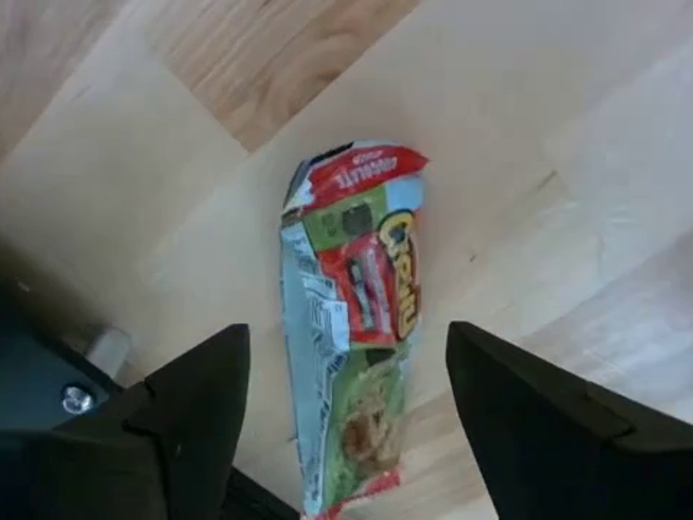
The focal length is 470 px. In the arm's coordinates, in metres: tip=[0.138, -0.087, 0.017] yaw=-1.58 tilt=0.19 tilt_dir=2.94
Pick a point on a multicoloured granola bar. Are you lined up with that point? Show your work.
Multicoloured granola bar: pixel (352, 321)
Going straight down, the gripper lands at: (351, 321)
Error right in the image ~ 0.001 m
Error up in the image ~ 0.000 m
Image right, in the arm's axes = (cos(yaw), sin(yaw)) = (cos(-1.58), sin(-1.58)) = (-0.009, -1.000)
Image up, in the arm's axes = (-sin(yaw), cos(yaw)) = (1.000, -0.009)
Move = error right * image right + error up * image up = 0.001 * (-0.009, -1.000) + 0.000 * (1.000, -0.009) = (0.000, -0.001) m
Target = tip + move = (0.138, -0.087) + (0.000, -0.001) = (0.138, -0.088) m
Distance to move = sqrt(0.000**2 + (-0.001)**2) = 0.001 m
Lined up (within 0.02 m)? 0.001 < 0.02, so yes
